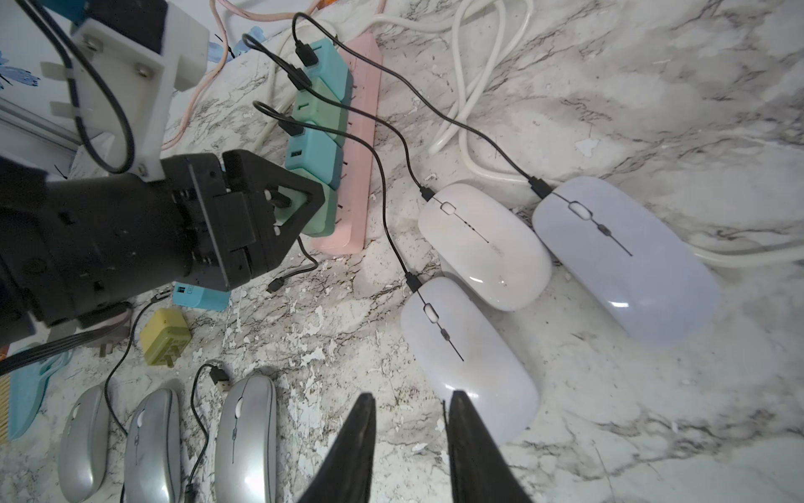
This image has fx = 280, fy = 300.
the yellow-green plug adapter at 166,335 depth (from camera) (mm) = 301
offset from gripper axis to the pink power strip at 357,174 (mm) = 45 left, then 30 up
the pink power strip at 357,174 forward offset from the gripper tips along the gripper's axis (mm) = 199
